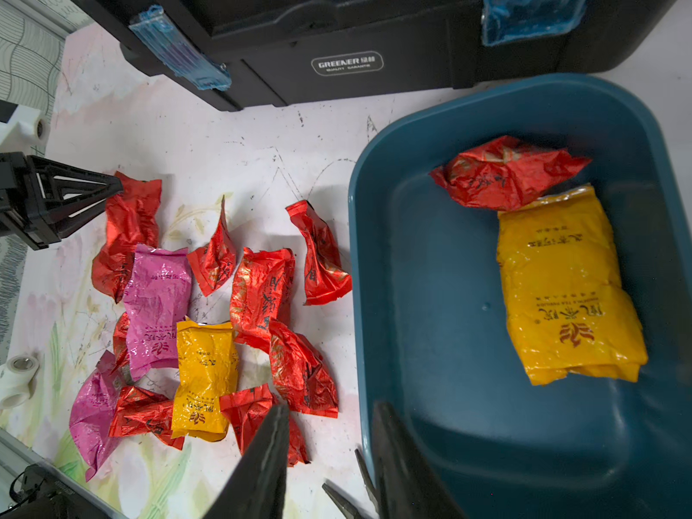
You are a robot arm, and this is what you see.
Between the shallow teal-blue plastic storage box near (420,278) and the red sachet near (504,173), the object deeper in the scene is the shallow teal-blue plastic storage box.
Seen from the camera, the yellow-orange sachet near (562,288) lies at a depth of one hundred eighty-five millimetres.
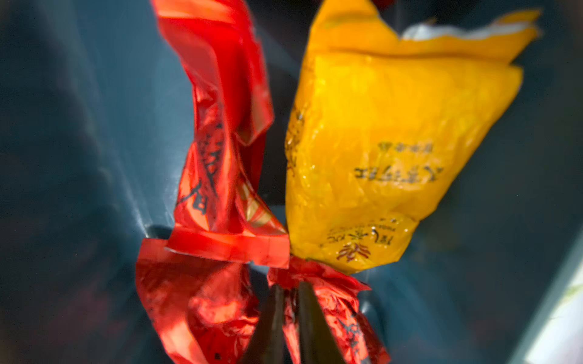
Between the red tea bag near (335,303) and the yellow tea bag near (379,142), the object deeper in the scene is the red tea bag.
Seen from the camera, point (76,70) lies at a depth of seventy-seven millimetres.
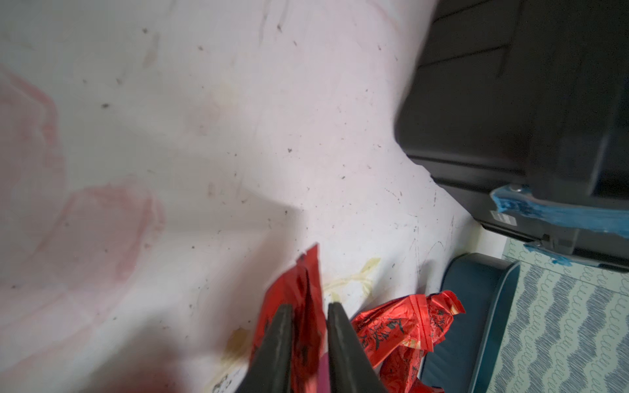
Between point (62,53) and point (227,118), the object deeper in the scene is point (227,118).
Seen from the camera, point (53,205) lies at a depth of seventy-seven millimetres.
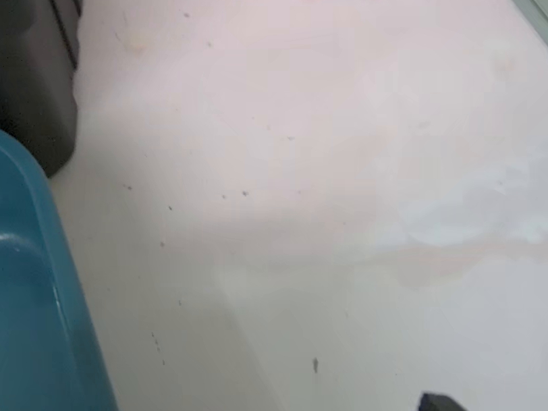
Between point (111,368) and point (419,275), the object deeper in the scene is point (419,275).
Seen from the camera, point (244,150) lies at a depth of two hundred twenty-five millimetres.
